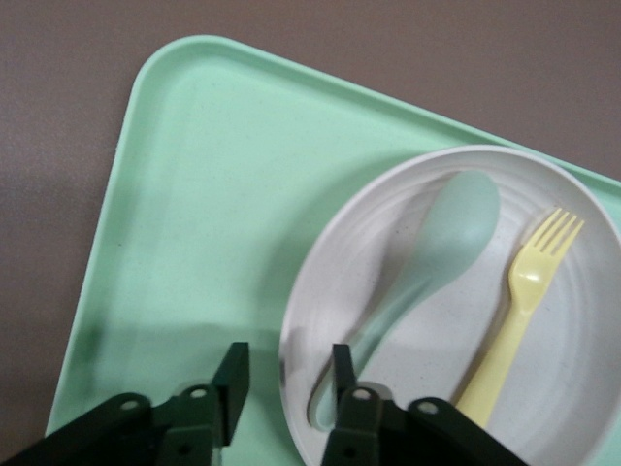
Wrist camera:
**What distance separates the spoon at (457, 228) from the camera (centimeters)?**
The camera is 18.0 cm from the spoon at (457, 228).

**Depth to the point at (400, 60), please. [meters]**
Its depth is about 0.196 m.

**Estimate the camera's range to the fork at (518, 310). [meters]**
Looks like 0.202 m.

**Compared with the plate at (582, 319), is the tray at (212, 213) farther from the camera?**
nope

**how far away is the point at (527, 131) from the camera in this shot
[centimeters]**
Depth: 21.5 cm.

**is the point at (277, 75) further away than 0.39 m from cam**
nope

